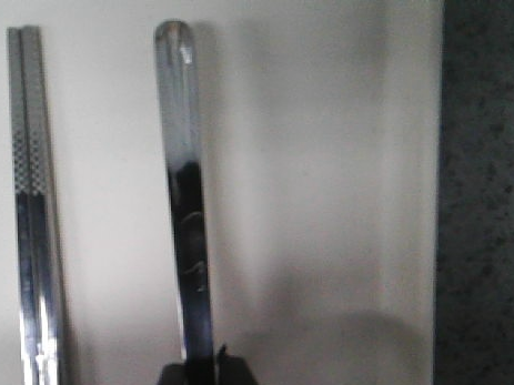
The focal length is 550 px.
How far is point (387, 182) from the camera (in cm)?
12.7
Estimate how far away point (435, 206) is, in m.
0.13
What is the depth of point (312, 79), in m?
0.13
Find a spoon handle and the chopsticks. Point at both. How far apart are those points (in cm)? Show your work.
Spoon handle: at (182, 166), depth ≈ 11.4 cm
Chopsticks: at (34, 279), depth ≈ 13.7 cm
Offset across the image ≈ 4.5 cm
Depth offset = 13.7 − 11.4 = 2.3 cm
Distance = √(offset across the image² + depth offset²) = √(4.5² + 2.3²) = 5.1 cm
